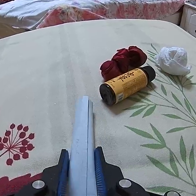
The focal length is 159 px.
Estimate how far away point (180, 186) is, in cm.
10.1
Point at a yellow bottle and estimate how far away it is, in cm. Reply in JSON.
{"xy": [127, 85], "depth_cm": 14.9}
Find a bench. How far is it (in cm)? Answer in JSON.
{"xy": [33, 76], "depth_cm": 20.0}
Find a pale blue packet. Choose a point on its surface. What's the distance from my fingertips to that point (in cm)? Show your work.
Where the fingertips would meet: at (80, 156), depth ≈ 13.1 cm
Pale blue packet: at (83, 148), depth ≈ 12.1 cm
Forward = object depth - fingertip depth = 12.1 - 13.1 = -1.0 cm
Right of the fingertips ≈ 0.2 cm
Down from the fingertips ≈ -0.9 cm
Distance = √(forward² + right² + down²) = √((-1.0)² + 0.2² + (-0.9)²) = 1.4 cm
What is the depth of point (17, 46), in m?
0.27
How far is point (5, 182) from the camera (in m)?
0.11
